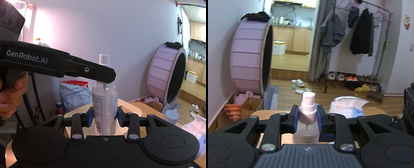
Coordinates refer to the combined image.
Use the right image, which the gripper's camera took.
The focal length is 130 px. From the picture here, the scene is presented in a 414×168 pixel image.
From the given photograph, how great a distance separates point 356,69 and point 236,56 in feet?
6.07

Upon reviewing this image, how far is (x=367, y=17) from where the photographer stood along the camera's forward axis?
158.8cm

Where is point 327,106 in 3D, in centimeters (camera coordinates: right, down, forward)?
(19.6, 26.8, 155.2)

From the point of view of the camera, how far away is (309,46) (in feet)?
11.27

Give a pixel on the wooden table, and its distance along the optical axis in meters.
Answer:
(372, 111), 0.550 meters

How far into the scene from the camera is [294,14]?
11.138 ft

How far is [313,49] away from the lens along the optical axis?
6.461ft

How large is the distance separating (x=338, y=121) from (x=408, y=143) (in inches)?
2.00

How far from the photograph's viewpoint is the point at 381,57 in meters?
2.04

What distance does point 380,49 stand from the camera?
6.686 ft

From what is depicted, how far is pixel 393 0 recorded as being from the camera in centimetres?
160.3

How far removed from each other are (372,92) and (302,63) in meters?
1.41

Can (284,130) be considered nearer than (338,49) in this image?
Yes

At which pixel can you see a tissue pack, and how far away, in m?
[347,108], 0.409 m

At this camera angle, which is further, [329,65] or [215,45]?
[329,65]

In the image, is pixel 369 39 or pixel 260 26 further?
pixel 369 39

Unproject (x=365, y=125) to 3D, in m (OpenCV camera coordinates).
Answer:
(0.036, 0.028, 0.079)

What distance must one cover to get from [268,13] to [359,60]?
234.7cm

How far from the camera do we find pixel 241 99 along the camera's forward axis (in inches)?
42.68
